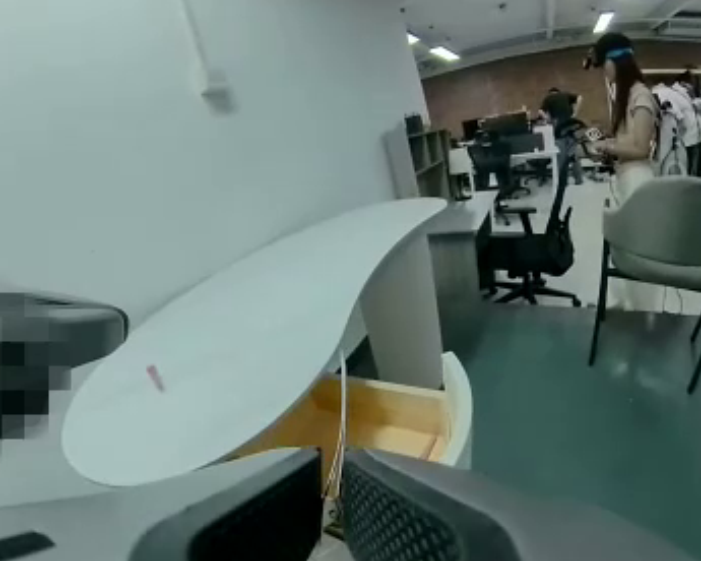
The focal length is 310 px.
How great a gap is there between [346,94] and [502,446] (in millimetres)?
1640

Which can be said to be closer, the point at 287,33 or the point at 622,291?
the point at 287,33

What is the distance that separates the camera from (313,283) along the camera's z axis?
2.045 ft

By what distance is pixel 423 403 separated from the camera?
1.491 feet

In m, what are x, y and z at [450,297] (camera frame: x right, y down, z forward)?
(0.615, 0.105, 1.864)

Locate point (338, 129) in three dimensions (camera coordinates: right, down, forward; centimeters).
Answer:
(-5.2, -70.2, 135.5)

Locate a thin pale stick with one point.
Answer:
(344, 405)

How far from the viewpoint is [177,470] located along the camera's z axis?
0.26 meters

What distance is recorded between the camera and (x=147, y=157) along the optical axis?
70.7 centimetres

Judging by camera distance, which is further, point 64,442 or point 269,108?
point 269,108

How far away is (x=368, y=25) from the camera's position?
5.128 ft

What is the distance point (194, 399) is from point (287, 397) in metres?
0.14

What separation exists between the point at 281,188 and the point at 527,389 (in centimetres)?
122.6

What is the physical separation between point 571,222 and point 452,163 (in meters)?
1.90

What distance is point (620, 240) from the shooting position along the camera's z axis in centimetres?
83.4

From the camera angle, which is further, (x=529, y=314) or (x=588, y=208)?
(x=588, y=208)

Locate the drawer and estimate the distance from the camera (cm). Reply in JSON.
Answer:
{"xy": [393, 419], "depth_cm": 51.1}

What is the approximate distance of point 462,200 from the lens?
2.18 metres

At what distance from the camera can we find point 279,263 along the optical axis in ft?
2.65
